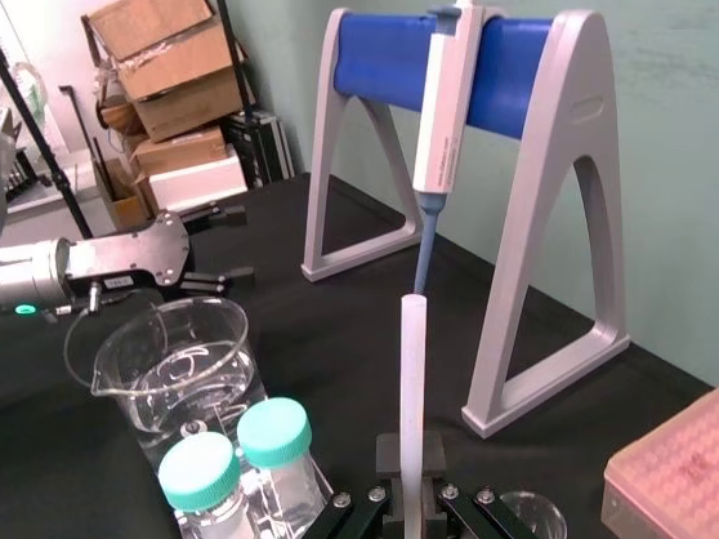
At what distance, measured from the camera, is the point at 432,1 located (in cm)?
88.4

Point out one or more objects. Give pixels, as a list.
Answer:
- rod (411, 374)

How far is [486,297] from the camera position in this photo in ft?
1.69

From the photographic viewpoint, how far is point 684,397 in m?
0.37

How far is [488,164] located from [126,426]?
72.3 cm

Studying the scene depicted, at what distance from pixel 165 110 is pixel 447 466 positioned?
165.4 cm

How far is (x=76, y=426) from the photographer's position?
0.43 meters

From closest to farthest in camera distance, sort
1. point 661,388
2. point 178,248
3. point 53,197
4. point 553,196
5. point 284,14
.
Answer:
1. point 553,196
2. point 661,388
3. point 178,248
4. point 53,197
5. point 284,14

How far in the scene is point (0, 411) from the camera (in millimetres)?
465

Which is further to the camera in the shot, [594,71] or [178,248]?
[178,248]

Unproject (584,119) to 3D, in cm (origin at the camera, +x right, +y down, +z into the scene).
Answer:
(13.0, -8.7, 28.6)

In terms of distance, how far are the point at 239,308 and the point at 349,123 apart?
1.12 m

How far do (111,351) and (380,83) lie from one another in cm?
29.2

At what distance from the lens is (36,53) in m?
2.12

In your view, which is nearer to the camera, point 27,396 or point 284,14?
point 27,396

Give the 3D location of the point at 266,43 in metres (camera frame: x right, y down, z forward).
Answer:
(-0.298, -0.725, 1.623)

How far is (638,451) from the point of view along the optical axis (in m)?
0.28

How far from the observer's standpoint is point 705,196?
59.3 centimetres
